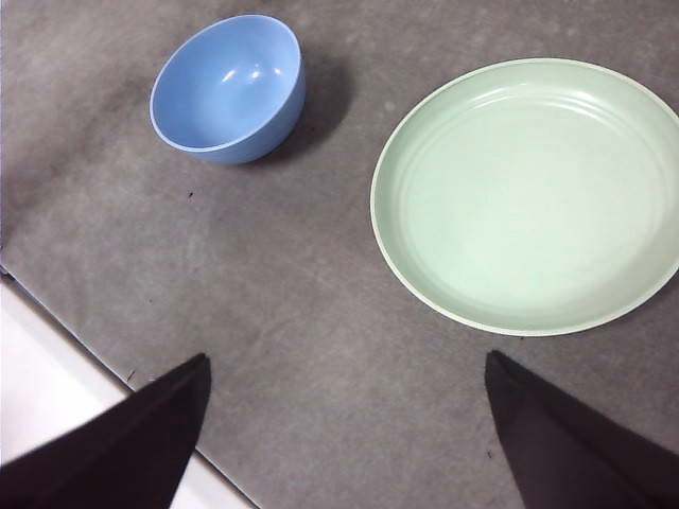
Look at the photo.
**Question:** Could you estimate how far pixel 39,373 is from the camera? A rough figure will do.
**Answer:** 399 mm

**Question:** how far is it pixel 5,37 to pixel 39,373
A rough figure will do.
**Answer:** 483 mm

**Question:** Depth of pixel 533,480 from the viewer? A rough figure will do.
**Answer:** 98 mm

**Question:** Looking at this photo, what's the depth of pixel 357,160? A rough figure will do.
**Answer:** 386 mm

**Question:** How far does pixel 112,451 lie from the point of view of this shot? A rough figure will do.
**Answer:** 80 mm

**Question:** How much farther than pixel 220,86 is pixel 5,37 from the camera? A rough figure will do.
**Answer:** 182 mm

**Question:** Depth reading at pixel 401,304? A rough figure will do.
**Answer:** 331 mm

